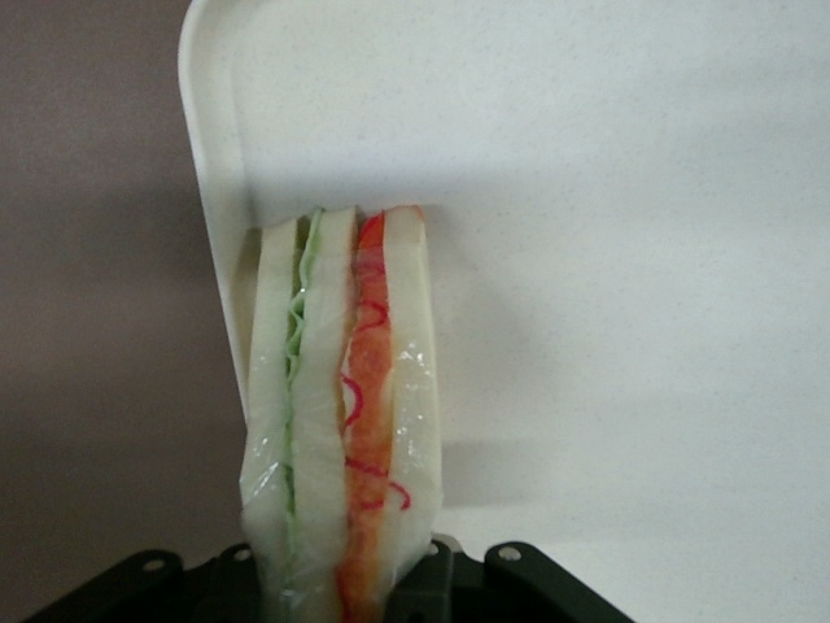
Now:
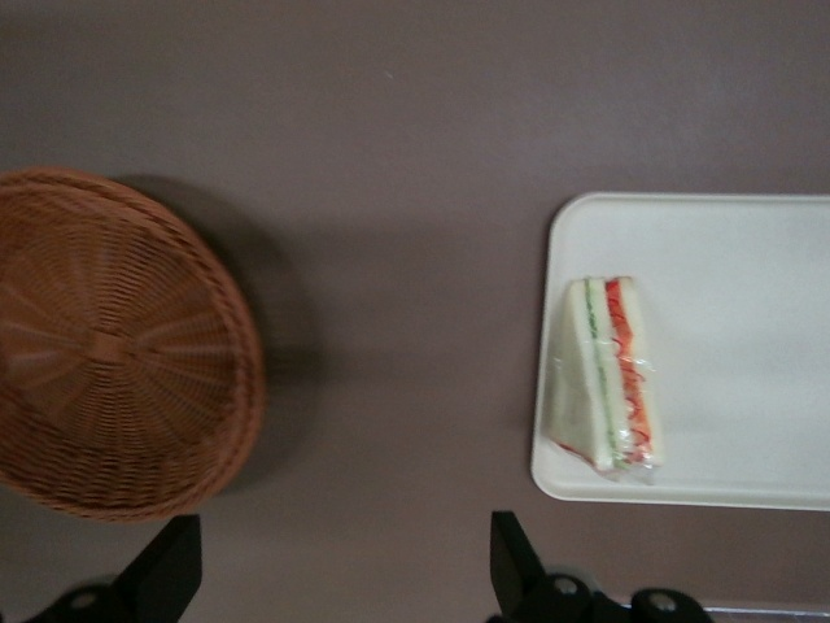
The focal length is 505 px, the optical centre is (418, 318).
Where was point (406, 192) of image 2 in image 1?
out of view
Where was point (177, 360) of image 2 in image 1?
out of view
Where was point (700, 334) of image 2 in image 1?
[629, 317]
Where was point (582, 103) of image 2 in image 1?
out of view
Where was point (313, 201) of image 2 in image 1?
out of view
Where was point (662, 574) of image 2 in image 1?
out of view
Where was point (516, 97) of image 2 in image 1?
out of view
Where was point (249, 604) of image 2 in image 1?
out of view
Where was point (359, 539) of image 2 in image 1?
out of view
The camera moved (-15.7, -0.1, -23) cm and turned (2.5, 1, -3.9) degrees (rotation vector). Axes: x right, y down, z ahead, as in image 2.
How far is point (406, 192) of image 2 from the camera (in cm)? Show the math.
Same point in image 1: out of view, so can't triangulate
Depth by eye ≈ 38.8 cm
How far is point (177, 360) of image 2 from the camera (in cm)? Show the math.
Same point in image 1: out of view, so can't triangulate
Depth by eye ≈ 42.8 cm
